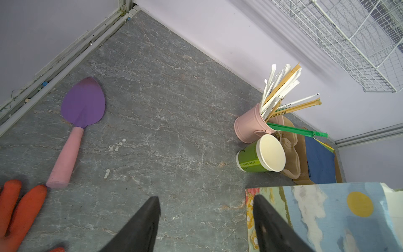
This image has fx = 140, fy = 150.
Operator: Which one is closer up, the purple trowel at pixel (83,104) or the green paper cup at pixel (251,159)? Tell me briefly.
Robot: The purple trowel is closer.
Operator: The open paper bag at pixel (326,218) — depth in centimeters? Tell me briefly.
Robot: It's 23.1 centimetres away.
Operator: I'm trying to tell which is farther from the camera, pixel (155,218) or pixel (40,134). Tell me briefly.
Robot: Looks like pixel (40,134).
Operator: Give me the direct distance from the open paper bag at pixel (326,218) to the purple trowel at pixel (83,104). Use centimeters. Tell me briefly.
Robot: 49.6 centimetres or so.
